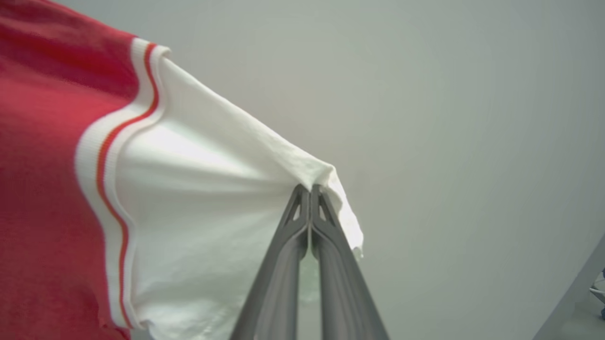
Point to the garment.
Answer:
[42,165]

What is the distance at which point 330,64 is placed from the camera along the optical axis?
25.0 cm

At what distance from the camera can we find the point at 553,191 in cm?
25.6

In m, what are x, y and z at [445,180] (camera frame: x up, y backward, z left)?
(-0.014, -0.278, -0.174)

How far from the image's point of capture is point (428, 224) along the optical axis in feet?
0.96

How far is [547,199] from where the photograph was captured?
259 mm

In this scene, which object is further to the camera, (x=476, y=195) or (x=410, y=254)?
(x=410, y=254)

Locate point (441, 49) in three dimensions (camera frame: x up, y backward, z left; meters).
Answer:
(0.128, -0.242, -0.149)

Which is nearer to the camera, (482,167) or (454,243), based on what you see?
(482,167)

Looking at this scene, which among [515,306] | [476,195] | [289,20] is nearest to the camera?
[289,20]

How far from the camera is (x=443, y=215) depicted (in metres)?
0.29

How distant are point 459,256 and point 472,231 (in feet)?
0.13

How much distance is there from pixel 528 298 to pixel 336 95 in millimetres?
375

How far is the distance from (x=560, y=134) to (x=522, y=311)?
0.811 feet

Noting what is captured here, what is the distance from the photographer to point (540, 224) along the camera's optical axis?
269 mm

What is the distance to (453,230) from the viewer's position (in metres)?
0.29

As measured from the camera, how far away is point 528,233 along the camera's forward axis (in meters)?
0.27

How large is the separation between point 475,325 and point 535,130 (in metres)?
0.28
